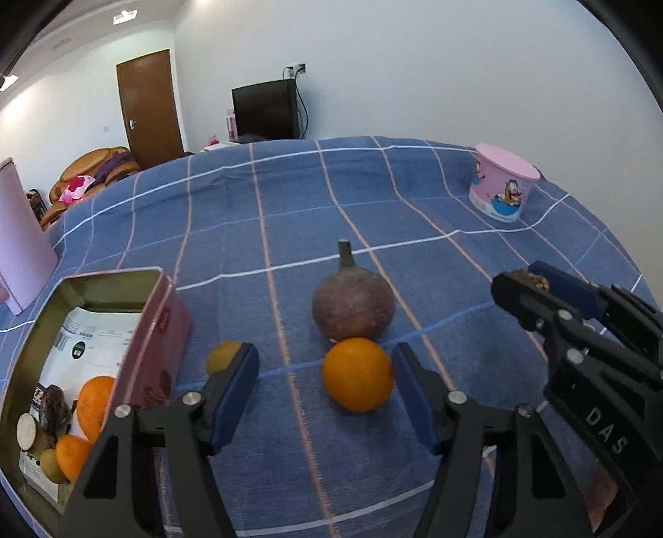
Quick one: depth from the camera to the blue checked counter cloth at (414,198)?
306 mm.

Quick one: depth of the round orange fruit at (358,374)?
113 mm.

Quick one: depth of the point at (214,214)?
270 mm.

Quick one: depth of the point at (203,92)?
2098 mm.

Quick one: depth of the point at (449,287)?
187 mm.

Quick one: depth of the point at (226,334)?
161 mm.

